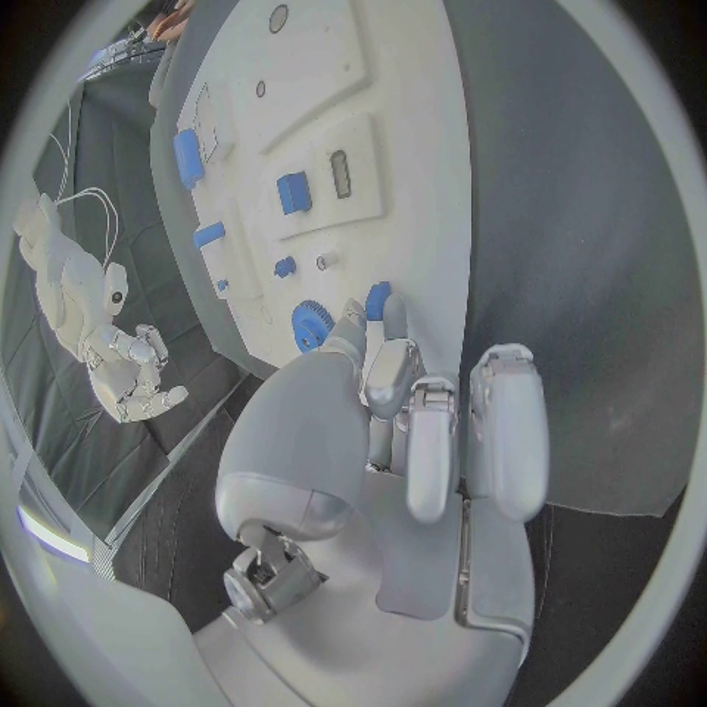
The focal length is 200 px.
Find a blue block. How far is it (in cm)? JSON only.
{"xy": [293, 190], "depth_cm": 11.5}
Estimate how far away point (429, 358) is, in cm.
15.0
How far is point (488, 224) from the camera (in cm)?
9.0
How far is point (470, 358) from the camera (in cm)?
13.5
